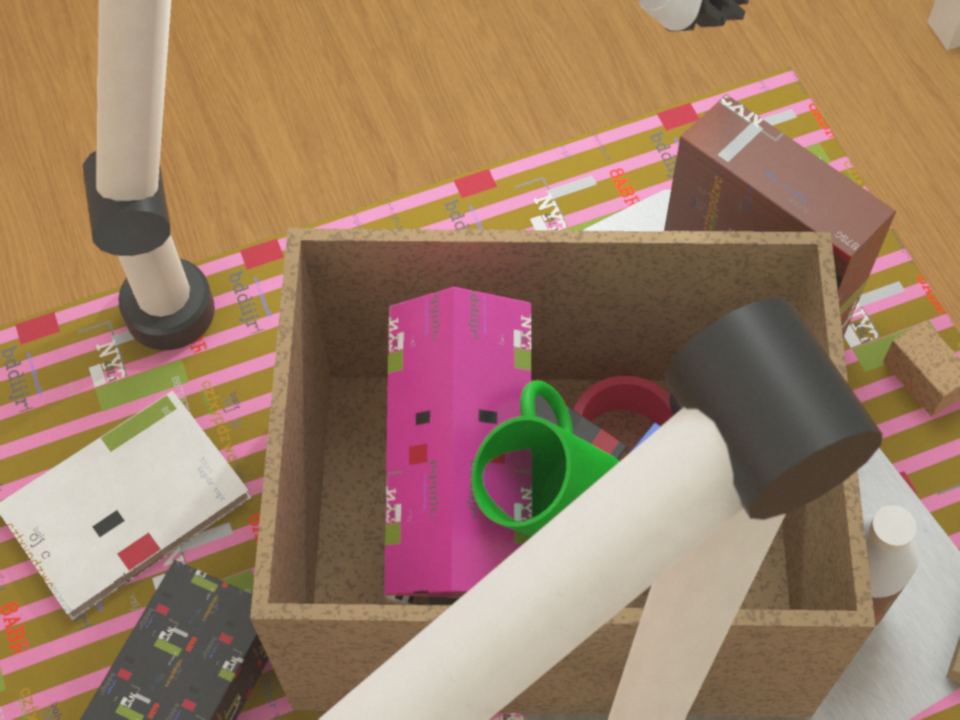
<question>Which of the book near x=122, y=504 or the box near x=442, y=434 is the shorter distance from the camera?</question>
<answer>the box</answer>
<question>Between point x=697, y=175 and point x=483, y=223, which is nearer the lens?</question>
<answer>point x=697, y=175</answer>
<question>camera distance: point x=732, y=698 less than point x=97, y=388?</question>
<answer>yep</answer>
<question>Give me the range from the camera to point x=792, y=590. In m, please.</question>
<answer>about 1.160 metres</answer>
